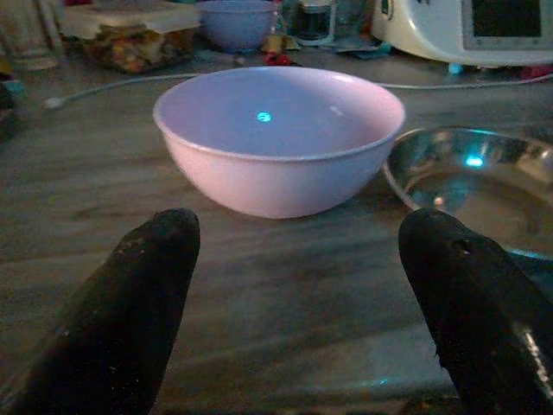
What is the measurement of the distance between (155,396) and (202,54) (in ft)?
1.646

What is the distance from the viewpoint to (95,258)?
7.19 inches

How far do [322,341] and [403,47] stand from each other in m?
0.488

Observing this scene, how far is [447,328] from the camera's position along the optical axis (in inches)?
2.88

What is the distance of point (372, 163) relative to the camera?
0.175 m

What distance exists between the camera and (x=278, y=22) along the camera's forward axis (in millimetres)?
489

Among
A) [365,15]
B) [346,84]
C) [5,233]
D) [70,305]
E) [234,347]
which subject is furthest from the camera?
[365,15]

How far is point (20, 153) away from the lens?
26.9cm

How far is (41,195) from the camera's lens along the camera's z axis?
0.739 feet

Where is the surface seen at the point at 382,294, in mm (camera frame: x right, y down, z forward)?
(49, 41, 168)

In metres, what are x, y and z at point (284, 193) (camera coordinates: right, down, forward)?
(0.002, -0.007, 0.173)

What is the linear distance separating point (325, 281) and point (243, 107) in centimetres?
13.6

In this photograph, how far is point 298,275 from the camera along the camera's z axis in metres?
0.176

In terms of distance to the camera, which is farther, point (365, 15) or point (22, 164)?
point (365, 15)

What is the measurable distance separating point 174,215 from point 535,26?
558mm

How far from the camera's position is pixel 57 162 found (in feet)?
0.849

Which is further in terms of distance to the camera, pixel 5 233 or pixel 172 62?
pixel 172 62

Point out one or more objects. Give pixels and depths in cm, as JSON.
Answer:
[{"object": "pink bowl", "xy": [276, 139], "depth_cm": 24.9}]
